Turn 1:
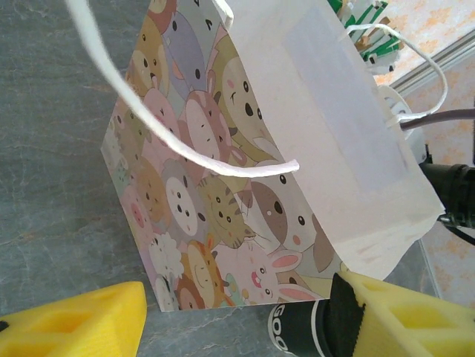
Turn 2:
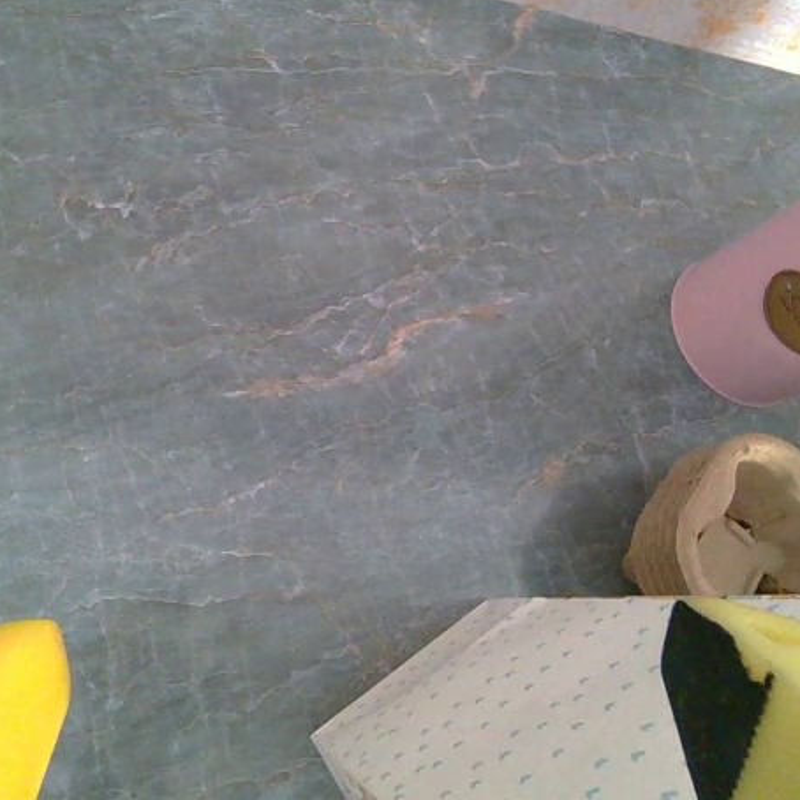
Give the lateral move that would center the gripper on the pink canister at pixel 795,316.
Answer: Right by 22.9 centimeters.
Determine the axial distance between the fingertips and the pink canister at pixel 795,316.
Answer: 27.7 centimeters.
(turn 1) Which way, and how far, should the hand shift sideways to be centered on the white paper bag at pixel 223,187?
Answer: Left by 0.9 centimeters.
